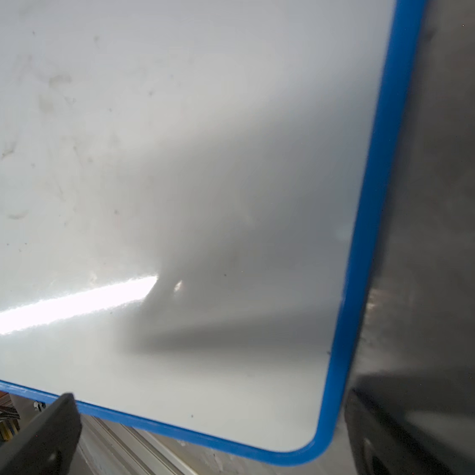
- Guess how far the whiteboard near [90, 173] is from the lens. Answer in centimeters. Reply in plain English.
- The z-distance from the camera to the whiteboard is 10.2 cm.
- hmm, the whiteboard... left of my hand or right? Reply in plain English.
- Measured against the claw, the whiteboard lies left.
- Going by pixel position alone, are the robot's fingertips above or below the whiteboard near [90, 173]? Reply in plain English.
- The robot's fingertips appear below the whiteboard near [90, 173] in the 2D image.
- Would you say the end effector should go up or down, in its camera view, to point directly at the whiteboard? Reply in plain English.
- Per the wrist feed, pointing the jaws at the whiteboard needs a move up.
